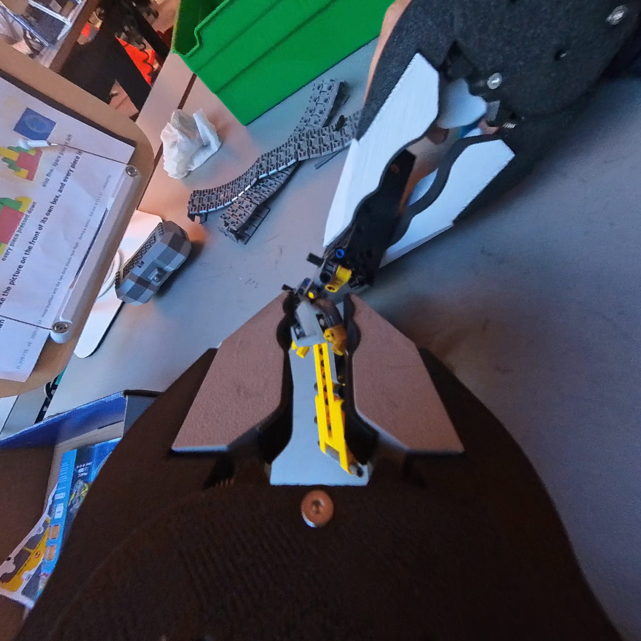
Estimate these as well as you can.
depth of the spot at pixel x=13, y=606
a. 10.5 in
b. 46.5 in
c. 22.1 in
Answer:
a
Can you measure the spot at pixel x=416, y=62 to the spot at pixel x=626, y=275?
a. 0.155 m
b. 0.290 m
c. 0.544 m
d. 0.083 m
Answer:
a
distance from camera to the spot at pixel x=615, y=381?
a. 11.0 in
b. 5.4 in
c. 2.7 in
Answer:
b
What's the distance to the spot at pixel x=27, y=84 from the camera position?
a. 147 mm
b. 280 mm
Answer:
b
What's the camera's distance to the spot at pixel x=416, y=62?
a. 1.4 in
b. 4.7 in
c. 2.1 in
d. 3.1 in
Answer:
b
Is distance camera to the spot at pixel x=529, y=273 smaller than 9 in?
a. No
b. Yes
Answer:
b
